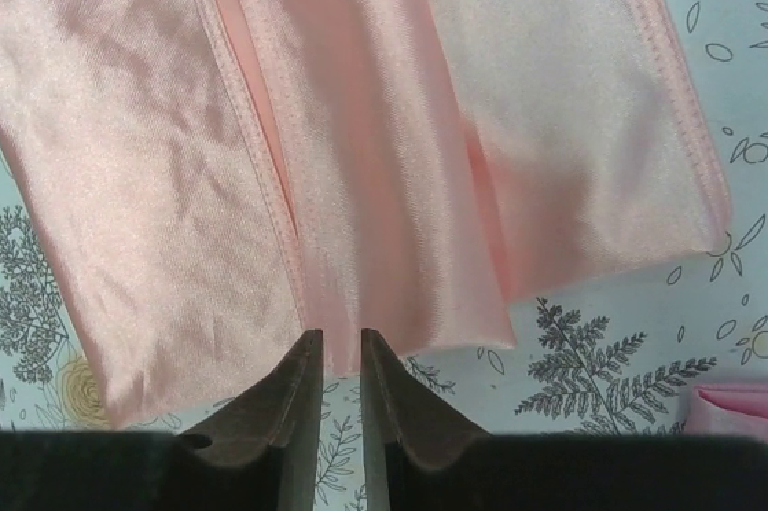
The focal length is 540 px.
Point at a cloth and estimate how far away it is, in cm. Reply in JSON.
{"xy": [389, 151], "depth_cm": 16.4}
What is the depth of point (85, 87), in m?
0.208
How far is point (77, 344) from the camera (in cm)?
23.8
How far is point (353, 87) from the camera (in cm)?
16.8
